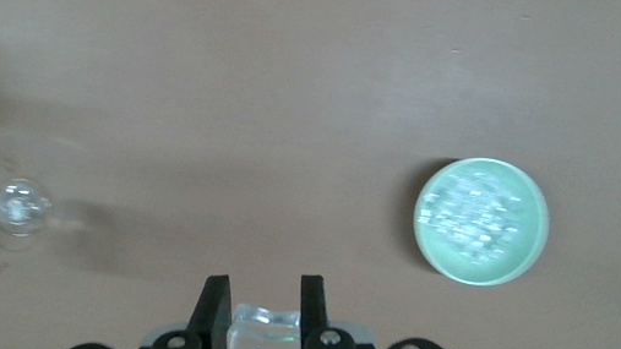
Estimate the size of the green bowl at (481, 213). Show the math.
True size ~ 14.0 cm
Edges: (414, 221), (548, 221)
Apparent size = 548 - 414 = 134 px
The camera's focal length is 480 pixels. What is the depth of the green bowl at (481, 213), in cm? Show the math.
Distance = focal length * true size / apparent size = 480 * 14.0 / 134 = 50.1 cm
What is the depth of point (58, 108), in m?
0.562
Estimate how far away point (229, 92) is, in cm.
55.5
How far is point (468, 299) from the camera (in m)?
0.549
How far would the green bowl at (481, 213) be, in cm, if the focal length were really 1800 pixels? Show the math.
Distance = focal length * true size / apparent size = 1800 * 14.0 / 134 = 188.1 cm
